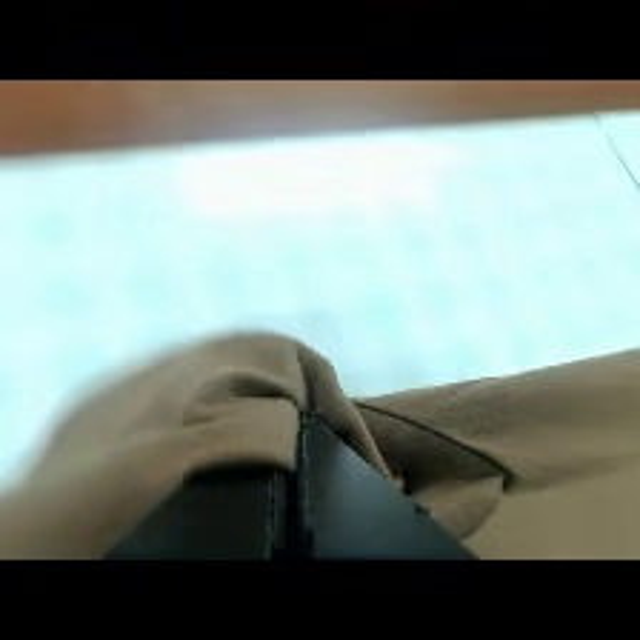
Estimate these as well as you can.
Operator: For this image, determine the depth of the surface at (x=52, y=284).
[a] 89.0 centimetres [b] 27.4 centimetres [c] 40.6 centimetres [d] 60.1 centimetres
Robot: [d] 60.1 centimetres
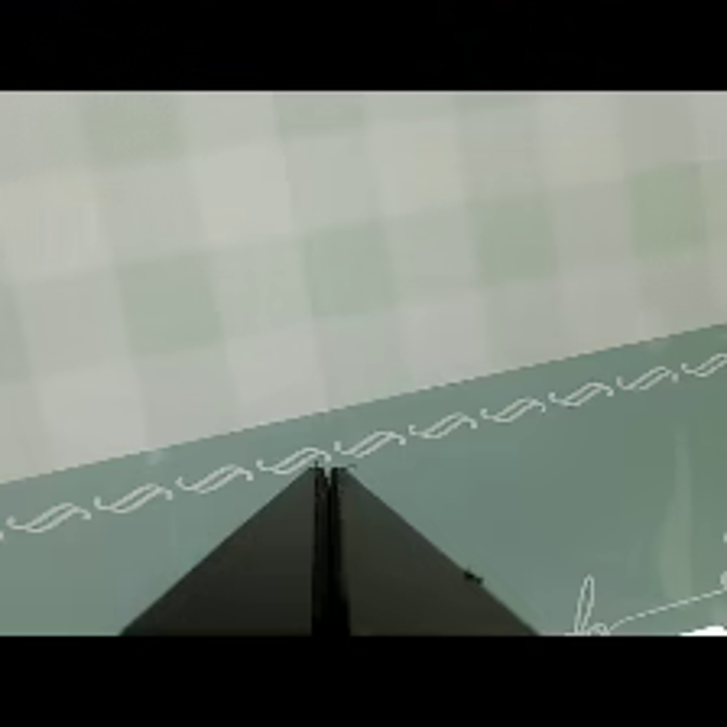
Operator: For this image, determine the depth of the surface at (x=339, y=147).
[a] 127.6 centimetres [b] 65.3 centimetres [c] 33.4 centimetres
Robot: [c] 33.4 centimetres
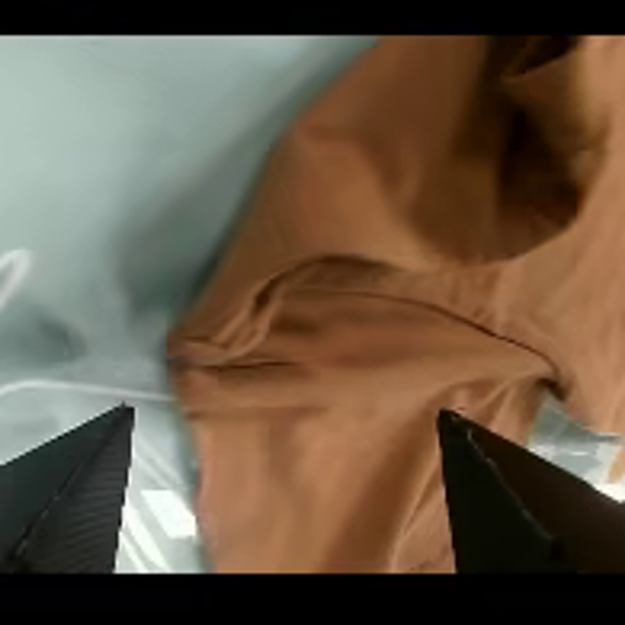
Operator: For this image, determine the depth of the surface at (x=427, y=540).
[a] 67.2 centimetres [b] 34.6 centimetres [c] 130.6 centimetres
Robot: [b] 34.6 centimetres
